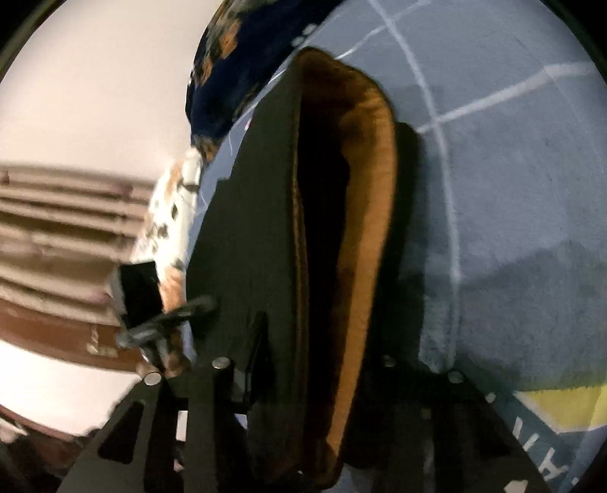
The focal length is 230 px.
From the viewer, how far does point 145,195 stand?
92.6cm

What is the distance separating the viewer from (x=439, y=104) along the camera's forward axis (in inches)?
3.11

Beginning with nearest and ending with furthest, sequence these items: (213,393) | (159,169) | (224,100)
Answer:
1. (213,393)
2. (224,100)
3. (159,169)

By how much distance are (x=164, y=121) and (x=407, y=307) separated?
857mm

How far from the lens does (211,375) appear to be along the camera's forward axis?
6.8 centimetres

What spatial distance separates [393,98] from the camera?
10.3cm

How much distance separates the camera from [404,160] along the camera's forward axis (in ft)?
0.319

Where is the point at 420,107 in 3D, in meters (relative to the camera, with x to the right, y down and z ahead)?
(0.059, -0.076, 0.089)

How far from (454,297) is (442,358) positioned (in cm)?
2.3

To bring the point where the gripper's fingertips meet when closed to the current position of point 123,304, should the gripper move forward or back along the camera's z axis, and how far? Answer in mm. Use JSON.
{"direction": "forward", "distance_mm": 93}

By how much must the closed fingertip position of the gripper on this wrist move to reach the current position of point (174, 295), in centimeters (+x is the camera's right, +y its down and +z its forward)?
(-39.4, 8.1, 50.8)

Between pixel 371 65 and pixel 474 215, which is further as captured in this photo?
pixel 371 65

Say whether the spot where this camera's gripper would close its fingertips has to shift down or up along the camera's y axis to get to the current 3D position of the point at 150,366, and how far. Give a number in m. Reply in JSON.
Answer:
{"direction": "down", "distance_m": 0.115}

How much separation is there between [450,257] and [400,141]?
0.063m

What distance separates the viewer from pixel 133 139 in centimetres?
63.8

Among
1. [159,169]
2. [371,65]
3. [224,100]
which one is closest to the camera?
[371,65]

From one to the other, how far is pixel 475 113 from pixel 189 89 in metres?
0.645

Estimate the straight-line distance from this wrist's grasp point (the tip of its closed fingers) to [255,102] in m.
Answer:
0.365

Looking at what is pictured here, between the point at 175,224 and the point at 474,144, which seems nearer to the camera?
the point at 474,144

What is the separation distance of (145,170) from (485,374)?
1.214 meters

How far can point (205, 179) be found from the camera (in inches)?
23.98

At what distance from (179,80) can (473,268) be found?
2.399 ft

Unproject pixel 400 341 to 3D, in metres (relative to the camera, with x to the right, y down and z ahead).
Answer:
(0.042, 0.035, 0.089)

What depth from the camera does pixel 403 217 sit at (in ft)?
0.316

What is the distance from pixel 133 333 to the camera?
208mm

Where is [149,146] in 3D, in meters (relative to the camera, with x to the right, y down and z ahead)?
(-0.601, -0.438, 0.699)

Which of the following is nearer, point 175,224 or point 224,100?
point 224,100
